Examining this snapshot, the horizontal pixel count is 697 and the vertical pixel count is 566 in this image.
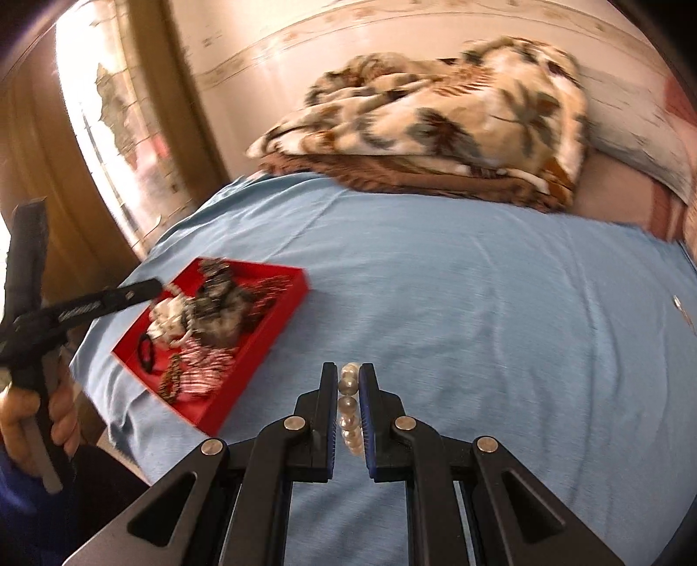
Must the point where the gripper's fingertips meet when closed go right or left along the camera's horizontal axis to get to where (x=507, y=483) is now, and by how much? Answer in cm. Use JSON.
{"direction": "right", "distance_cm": 4.5}

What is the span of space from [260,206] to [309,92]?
18.02 inches

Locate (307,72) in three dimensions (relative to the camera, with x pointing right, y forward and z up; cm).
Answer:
(-13.4, 70.4, 83.2)

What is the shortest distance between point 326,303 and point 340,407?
0.753ft

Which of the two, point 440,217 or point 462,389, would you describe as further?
point 440,217

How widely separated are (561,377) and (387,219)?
379mm

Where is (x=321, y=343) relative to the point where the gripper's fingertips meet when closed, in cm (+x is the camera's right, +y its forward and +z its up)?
(-2.7, 16.8, -1.2)

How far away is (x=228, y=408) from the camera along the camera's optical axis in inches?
9.53

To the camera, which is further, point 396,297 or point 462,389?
point 396,297

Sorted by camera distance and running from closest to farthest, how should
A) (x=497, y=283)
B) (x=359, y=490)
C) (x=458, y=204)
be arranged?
(x=359, y=490), (x=497, y=283), (x=458, y=204)

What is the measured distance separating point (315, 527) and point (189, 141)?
1341 mm

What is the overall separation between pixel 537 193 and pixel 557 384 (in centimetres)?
41.0

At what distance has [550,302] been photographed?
0.26 meters

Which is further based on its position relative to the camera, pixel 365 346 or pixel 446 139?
pixel 446 139

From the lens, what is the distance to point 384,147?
1.572 ft

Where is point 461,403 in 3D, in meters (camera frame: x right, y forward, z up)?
(0.107, 0.213, -0.093)

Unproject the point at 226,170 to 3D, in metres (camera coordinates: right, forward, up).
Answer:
(-0.576, 1.109, 0.640)

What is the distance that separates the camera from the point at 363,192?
0.57 m

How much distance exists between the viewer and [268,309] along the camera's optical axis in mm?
301

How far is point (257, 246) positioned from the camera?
19.00 inches

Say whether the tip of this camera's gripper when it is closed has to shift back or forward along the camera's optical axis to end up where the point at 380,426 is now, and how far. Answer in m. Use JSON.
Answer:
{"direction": "back", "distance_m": 0.050}

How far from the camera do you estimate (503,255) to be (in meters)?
0.34

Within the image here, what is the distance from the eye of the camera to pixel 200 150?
95.9 centimetres

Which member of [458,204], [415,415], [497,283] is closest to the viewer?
[415,415]

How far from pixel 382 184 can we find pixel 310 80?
0.61m

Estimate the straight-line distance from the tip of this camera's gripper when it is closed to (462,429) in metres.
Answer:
0.14

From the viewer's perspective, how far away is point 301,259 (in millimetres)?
419
